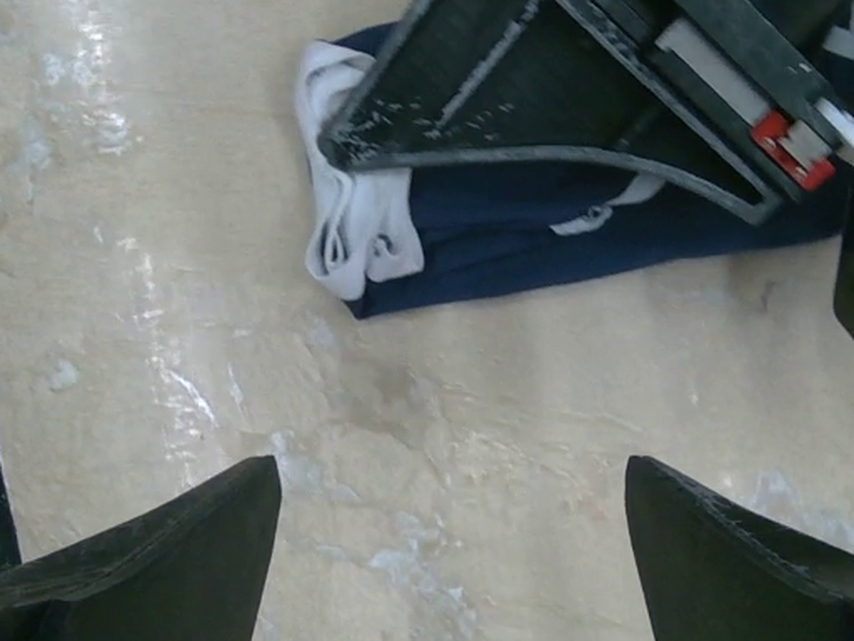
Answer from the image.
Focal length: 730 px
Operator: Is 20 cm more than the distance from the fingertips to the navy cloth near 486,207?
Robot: Yes.
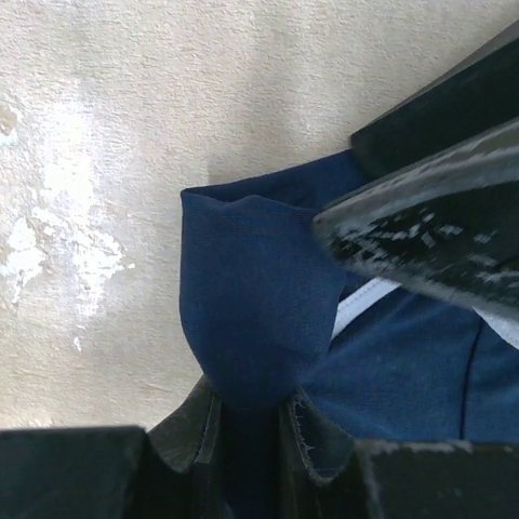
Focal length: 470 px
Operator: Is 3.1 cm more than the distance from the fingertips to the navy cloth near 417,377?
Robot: No.
